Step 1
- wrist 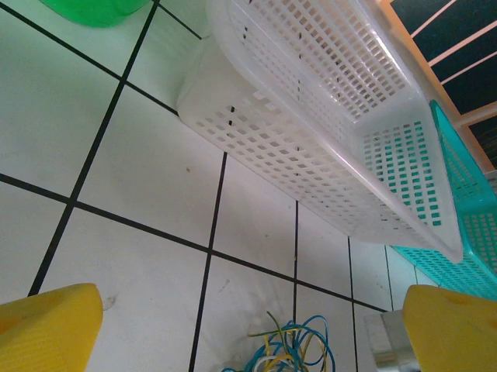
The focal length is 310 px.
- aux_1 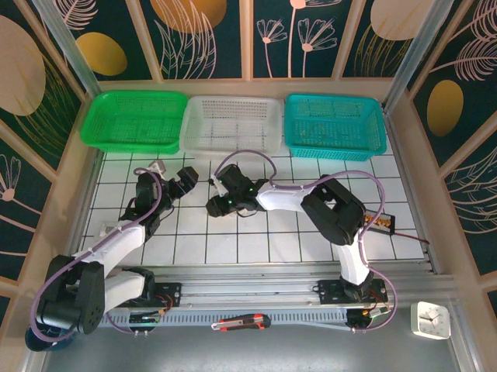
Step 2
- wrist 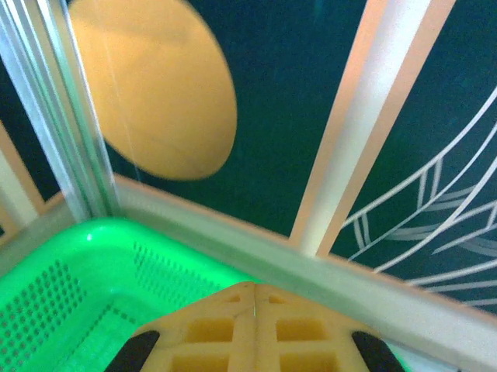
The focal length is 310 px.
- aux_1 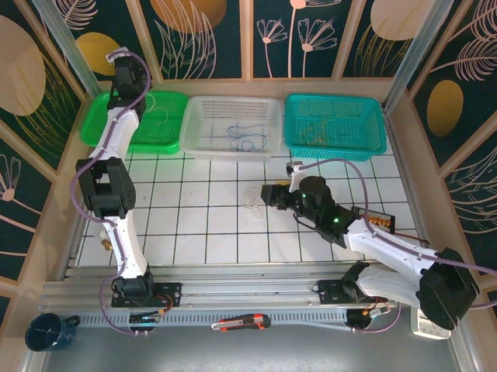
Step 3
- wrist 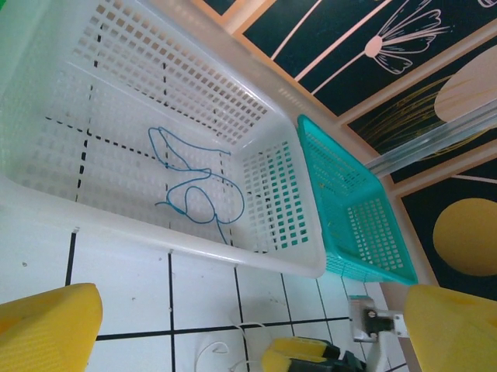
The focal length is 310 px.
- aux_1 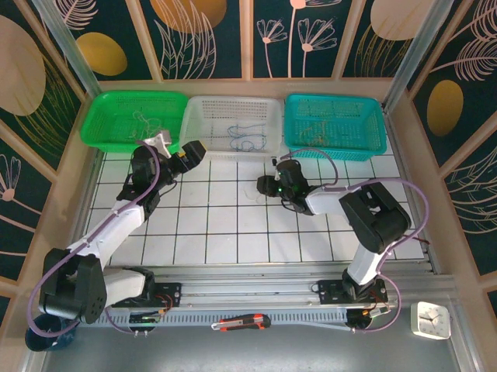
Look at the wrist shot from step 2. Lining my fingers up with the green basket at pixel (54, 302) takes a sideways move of 199mm left.
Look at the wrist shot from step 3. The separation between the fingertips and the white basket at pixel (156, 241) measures 129mm.
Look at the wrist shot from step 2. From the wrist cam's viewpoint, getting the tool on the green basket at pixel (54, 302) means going down.
